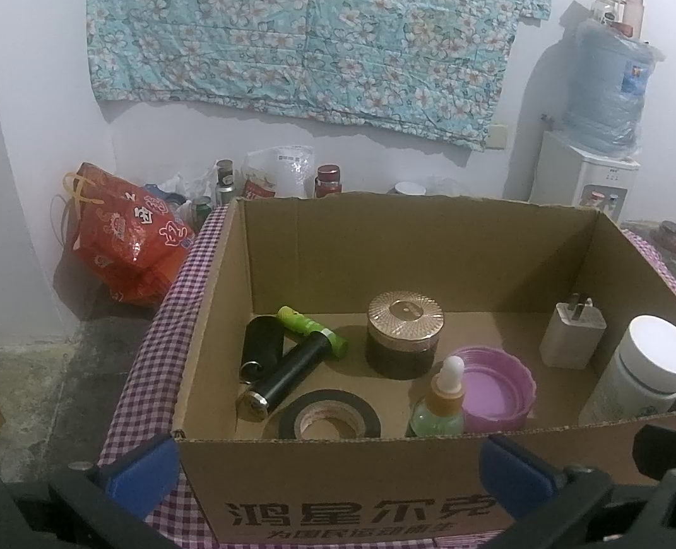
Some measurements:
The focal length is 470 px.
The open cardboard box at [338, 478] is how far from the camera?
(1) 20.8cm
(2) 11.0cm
(1)
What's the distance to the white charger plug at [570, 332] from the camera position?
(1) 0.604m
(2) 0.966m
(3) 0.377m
(3)
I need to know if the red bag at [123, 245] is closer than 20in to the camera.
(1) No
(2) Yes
(1)
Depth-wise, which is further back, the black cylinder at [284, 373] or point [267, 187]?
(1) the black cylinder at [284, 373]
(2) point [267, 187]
(2)
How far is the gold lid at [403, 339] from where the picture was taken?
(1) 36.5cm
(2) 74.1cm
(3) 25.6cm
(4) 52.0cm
(1)
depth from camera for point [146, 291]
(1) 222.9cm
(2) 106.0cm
(2)
